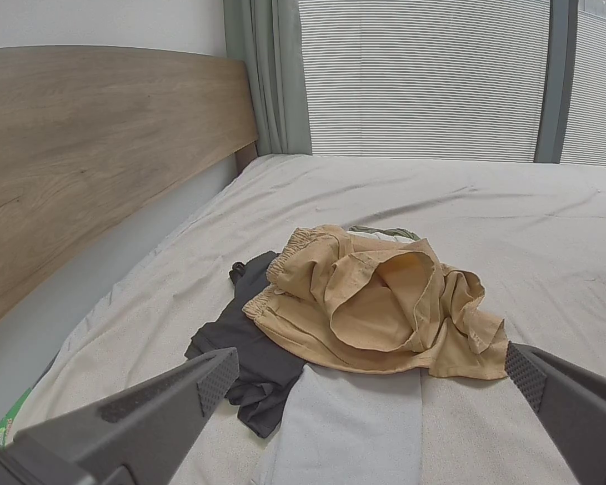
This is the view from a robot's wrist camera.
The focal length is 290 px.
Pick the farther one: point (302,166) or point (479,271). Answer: Point (302,166)
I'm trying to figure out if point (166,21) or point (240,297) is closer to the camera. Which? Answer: Point (240,297)
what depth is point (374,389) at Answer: 33.8 centimetres
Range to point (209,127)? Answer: 98.3 centimetres
